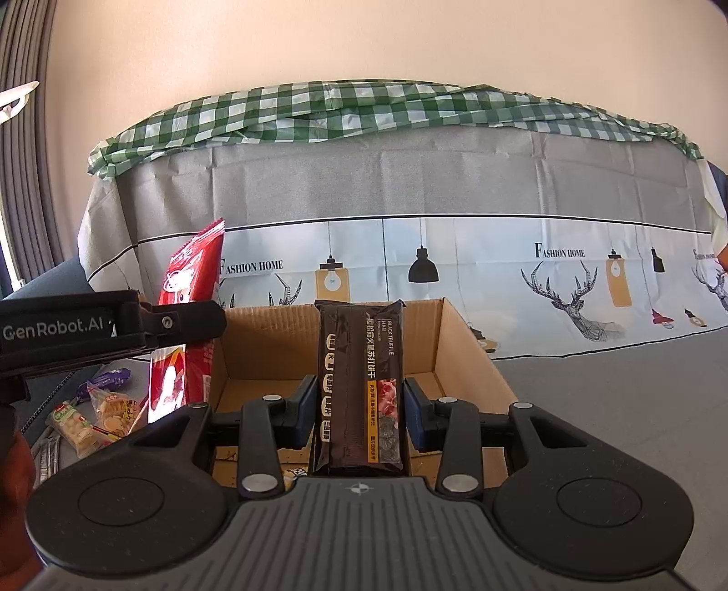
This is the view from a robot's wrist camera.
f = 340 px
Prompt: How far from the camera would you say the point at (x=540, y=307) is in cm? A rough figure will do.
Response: 59

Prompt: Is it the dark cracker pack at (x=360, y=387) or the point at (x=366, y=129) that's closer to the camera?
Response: dark cracker pack at (x=360, y=387)

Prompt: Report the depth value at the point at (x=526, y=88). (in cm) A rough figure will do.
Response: 63

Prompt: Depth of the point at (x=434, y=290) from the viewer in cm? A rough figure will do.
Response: 62

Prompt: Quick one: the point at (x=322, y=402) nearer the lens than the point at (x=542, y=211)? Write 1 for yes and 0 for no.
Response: 1

